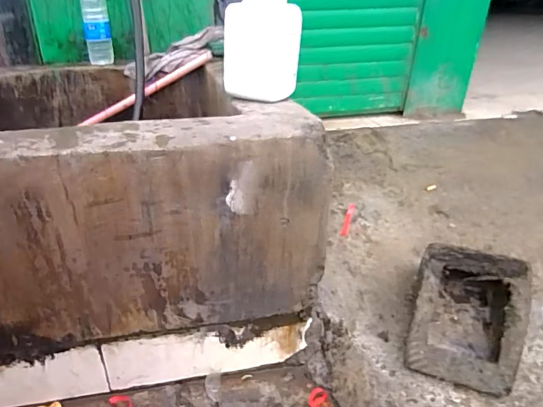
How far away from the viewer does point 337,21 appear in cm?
142.8

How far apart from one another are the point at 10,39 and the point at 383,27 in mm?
1212

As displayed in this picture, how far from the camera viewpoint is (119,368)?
2.474 feet

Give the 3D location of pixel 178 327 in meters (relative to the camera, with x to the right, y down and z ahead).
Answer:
(-0.172, 0.227, 0.730)

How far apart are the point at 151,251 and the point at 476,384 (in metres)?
0.591

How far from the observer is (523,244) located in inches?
41.98

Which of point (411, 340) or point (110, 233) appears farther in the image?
point (411, 340)

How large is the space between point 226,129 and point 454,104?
118.6cm

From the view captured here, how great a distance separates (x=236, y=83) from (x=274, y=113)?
0.124 meters

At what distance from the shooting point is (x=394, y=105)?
1.579m

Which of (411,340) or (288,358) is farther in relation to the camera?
(288,358)

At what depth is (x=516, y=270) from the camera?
802mm

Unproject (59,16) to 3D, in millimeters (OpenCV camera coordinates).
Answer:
(-587, -516, 1099)

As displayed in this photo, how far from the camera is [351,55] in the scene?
1.481m

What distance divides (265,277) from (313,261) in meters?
0.089

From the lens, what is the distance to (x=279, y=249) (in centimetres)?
70.9

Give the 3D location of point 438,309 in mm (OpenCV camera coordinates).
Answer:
(319, 210, 852)

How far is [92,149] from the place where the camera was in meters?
0.555

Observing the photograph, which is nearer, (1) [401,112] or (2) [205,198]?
(2) [205,198]

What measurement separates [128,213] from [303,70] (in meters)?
1.012

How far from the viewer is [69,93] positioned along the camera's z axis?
1.072m

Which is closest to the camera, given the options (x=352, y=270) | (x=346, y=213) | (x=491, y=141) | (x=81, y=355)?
(x=81, y=355)

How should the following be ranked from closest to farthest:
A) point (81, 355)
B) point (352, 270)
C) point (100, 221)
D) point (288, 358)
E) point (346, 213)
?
point (100, 221) < point (81, 355) < point (288, 358) < point (352, 270) < point (346, 213)
